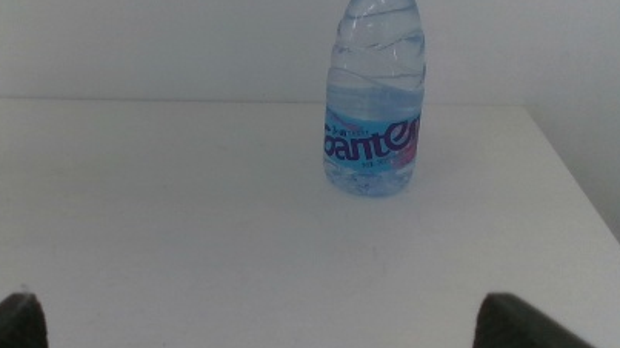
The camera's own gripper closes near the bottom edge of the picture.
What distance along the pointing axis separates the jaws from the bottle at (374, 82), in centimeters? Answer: 33.5 centimetres.
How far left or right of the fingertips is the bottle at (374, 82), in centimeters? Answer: Right: 8.9 centimetres.
